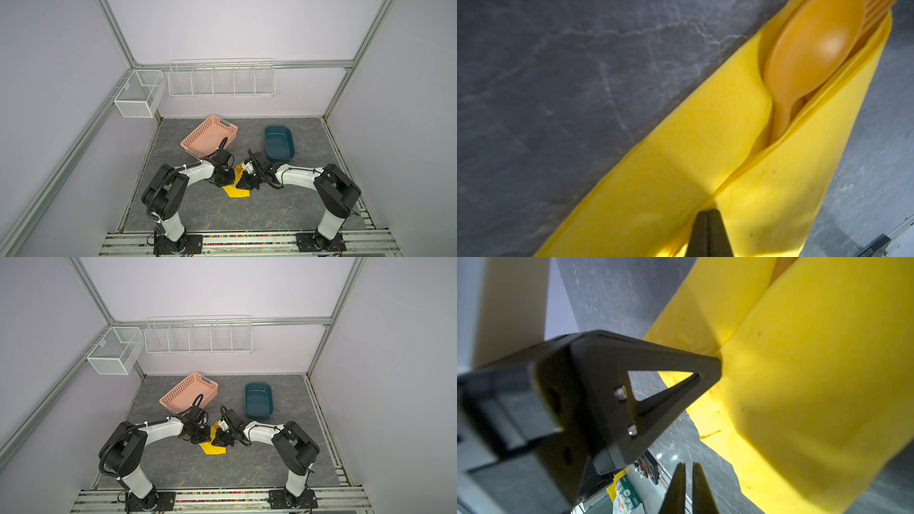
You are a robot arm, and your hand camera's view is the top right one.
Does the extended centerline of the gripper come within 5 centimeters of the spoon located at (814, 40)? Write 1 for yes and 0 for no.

0

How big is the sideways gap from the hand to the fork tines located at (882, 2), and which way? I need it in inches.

Right by 3.4 inches

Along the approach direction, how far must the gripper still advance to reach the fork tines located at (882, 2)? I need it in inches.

1.4 inches

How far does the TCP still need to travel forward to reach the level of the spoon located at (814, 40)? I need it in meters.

0.018 meters

